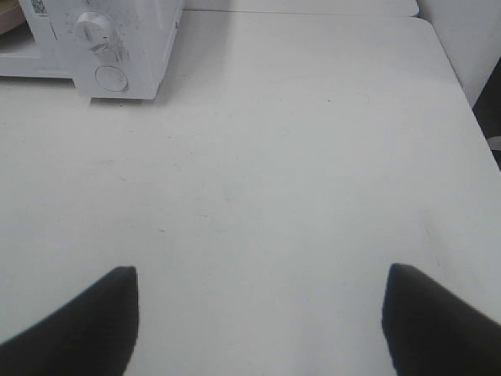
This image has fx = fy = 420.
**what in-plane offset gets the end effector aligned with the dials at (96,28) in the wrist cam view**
15.8 centimeters left and 6.8 centimeters up

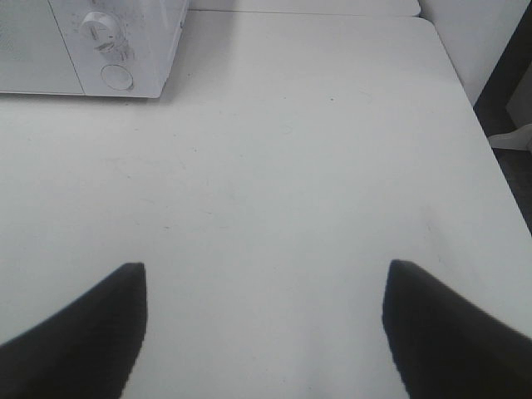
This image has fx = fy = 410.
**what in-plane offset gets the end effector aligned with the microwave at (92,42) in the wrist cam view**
17.2 centimeters left and 5.3 centimeters up

